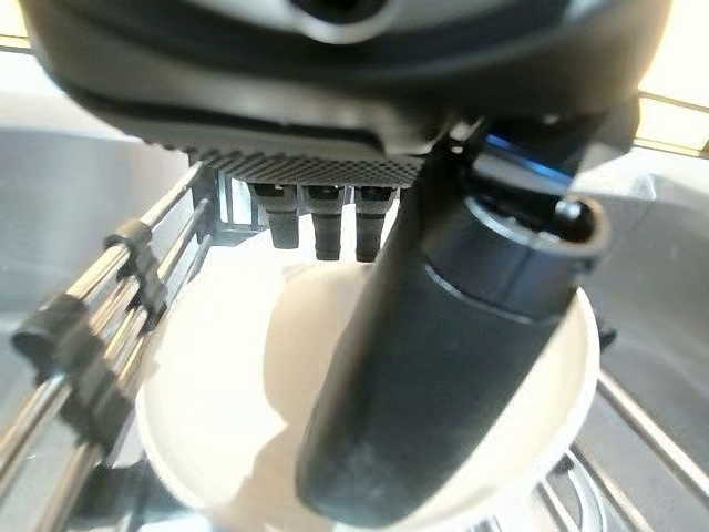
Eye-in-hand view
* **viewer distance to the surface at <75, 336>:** 11.5 cm
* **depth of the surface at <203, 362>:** 15.4 cm
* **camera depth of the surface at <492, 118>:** 4.8 cm
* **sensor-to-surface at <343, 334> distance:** 7.7 cm
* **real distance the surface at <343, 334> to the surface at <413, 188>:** 3.6 cm
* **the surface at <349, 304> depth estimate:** 19.4 cm
